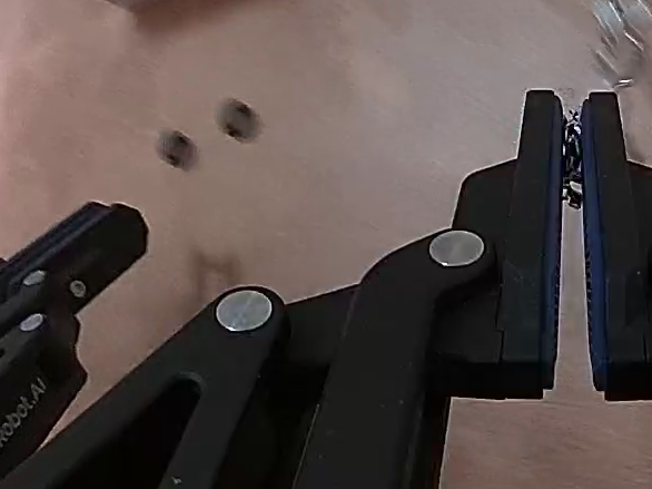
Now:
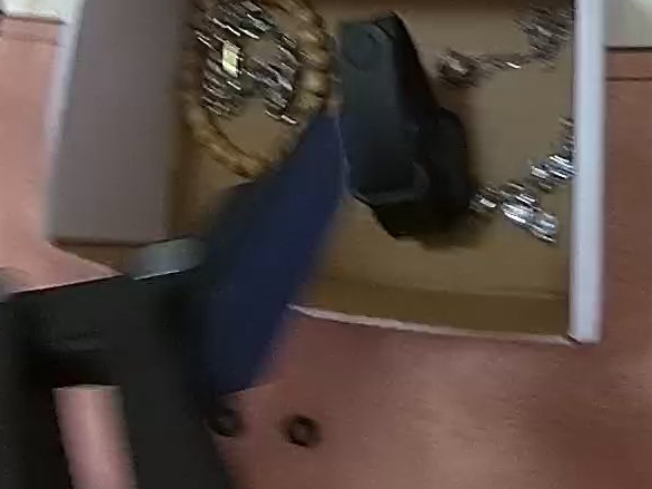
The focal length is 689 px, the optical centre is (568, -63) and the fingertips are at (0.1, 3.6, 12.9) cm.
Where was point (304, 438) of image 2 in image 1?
[245, 129]
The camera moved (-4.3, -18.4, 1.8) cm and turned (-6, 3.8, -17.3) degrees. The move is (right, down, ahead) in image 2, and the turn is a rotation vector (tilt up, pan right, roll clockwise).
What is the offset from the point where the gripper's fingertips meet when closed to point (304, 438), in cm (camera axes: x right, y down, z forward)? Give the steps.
In image 1: (245, 129)
Lens distortion: too large to triangulate
Depth by eye ≈ 19.4 cm
Right of the camera ≈ -10.0 cm
Down from the camera ≈ 18.9 cm
From the fingertips = (right, down, depth) − fingertips = (-10.0, 18.9, 19.4) − (0.1, 3.6, 12.9) = (-10.1, 15.3, 6.5) cm
Between the fingers? no
